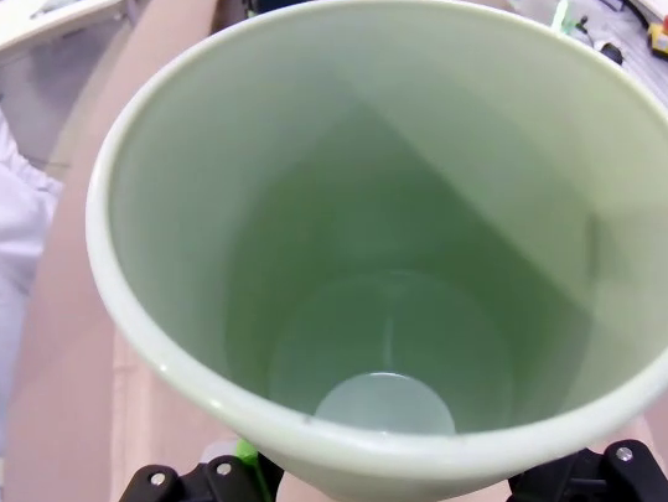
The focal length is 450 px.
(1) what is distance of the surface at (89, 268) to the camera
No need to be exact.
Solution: That's 34 cm.
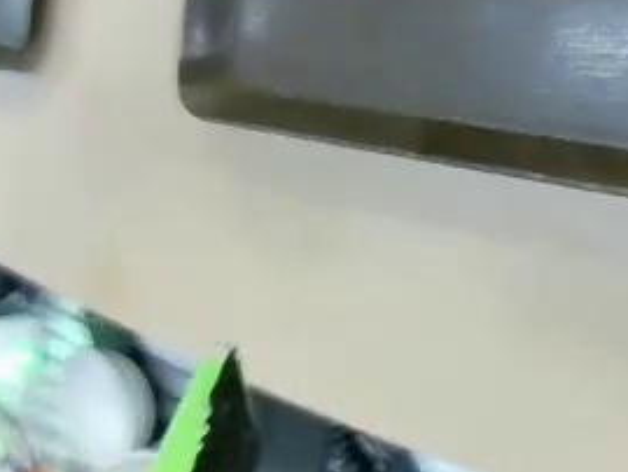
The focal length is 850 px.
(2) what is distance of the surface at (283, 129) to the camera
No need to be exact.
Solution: That's 51 cm.
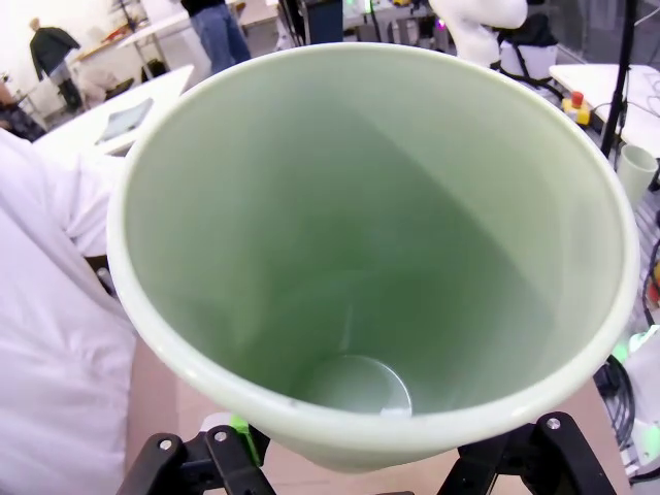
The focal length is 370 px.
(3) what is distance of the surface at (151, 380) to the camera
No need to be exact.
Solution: That's 45 cm.
